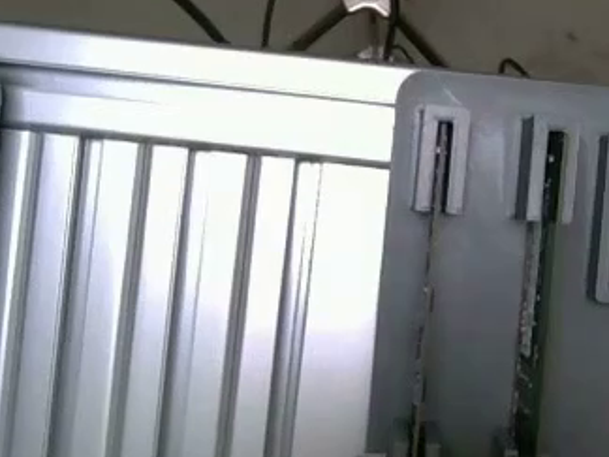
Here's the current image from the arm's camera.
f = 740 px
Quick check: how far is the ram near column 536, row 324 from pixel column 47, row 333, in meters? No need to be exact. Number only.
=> 0.17
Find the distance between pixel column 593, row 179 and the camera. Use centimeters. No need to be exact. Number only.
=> 25
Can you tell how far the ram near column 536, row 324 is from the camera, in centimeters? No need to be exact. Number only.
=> 24
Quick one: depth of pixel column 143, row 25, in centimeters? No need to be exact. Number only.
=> 113
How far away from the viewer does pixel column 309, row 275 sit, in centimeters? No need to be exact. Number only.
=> 27
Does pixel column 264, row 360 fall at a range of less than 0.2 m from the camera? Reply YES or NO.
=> NO
